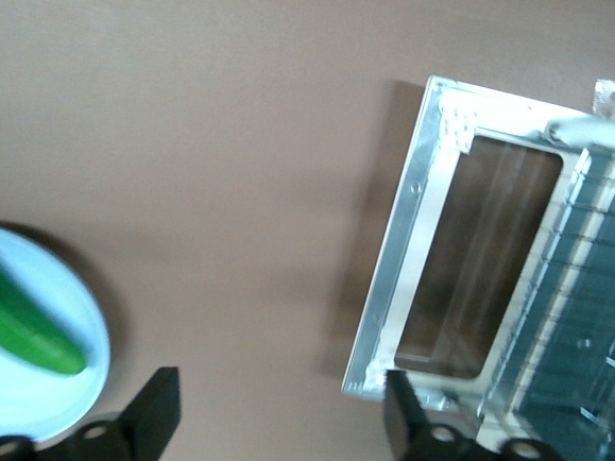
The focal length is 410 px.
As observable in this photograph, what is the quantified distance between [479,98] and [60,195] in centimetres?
35.4

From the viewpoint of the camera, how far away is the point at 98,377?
38.2 cm

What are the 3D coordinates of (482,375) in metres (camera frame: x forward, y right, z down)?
(0.416, 0.181, 0.150)

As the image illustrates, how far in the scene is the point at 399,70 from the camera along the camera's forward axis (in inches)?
13.37

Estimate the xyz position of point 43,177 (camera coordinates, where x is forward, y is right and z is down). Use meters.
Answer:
(0.345, -0.222, -0.044)

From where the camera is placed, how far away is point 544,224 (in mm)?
377

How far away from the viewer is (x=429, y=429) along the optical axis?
10.0 cm

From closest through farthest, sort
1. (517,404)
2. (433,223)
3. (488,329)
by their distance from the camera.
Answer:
(433,223) < (517,404) < (488,329)

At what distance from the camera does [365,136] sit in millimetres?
354

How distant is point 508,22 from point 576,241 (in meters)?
0.193

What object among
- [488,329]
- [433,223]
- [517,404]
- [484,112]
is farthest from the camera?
[488,329]

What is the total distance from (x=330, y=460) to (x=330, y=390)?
9.6 cm

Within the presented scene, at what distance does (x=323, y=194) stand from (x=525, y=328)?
224 mm

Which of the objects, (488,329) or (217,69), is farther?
(488,329)

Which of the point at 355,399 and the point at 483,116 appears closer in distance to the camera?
the point at 483,116

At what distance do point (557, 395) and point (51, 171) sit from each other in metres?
0.506

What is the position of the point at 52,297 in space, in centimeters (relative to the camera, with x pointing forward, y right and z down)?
(36.8, -22.8, 6.1)

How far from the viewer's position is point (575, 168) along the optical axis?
341mm

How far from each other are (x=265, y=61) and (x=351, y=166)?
112 millimetres

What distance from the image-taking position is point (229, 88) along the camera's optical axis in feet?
1.096

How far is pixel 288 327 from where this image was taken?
15.90 inches

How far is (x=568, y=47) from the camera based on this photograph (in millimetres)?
342

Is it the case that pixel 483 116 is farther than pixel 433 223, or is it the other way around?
pixel 433 223
